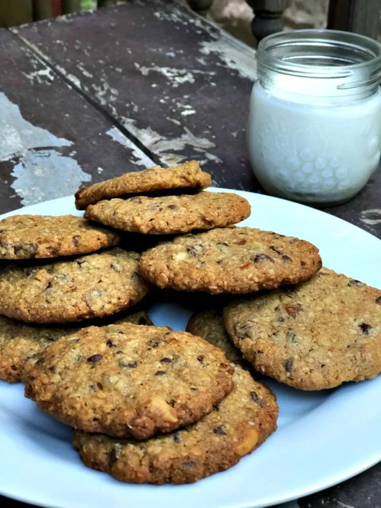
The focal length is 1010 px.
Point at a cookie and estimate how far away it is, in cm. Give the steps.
Position in the image: (129, 379)
Edges: (27, 382), (231, 378)
Span in the image = √((231 − 27)² + (382 − 378)²) = 204 px
Physical span ≈ 7.3 cm
Distance = focal length × physical span / span in the image = 1010 × 7.3 / 204 = 36.1 cm
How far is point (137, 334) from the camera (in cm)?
37.9
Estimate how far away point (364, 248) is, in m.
0.451
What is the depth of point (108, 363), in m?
0.364
